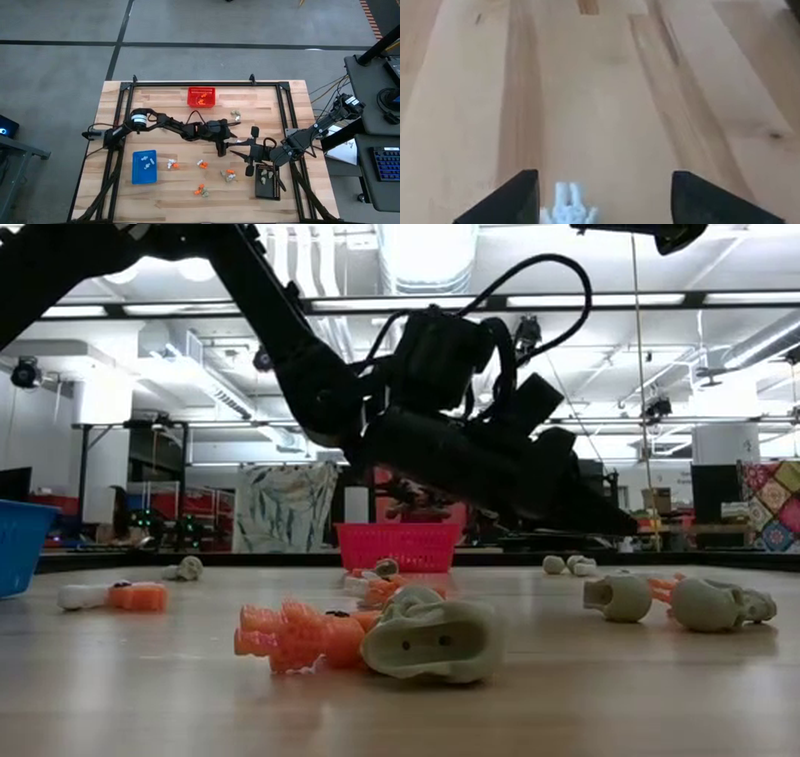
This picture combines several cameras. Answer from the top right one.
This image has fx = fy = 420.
Q1. How far away from the viewer does point (772,167) sit? (in cm)
A1. 17.5

Q2. How far from the camera would you say point (740,178) is? (in cm)
A2. 17.0

Q3. closest to cam between point (401,147) and point (555,31)?
A3. point (401,147)

Q4. Can you tell if point (550,181) is more than 23 cm away from the camera? Yes or no?
A4. No.

Q5. Tell me how far it is between point (740,178) and point (550,181). (in cm)
A5. 7.6

Q6. At what distance from the camera does point (626,168) appear? (in cm)
A6. 17.0

Q7. Report the depth value at point (408,211). (in cm)
A7. 14.7

Q8. Let me check the distance from point (401,147) to point (555,31). (in cm)
A8. 11.2

